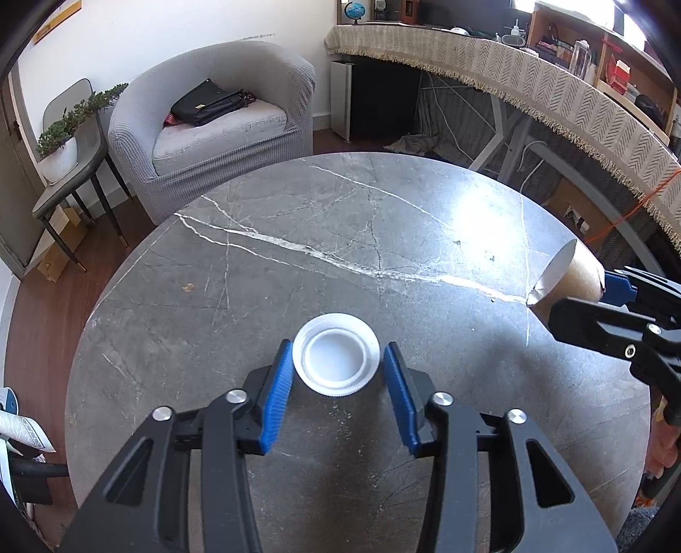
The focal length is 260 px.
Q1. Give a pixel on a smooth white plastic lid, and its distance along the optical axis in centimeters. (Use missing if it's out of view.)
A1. [336, 359], 12.1cm

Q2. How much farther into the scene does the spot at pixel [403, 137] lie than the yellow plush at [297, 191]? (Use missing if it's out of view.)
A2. missing

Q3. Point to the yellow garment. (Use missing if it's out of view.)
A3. missing

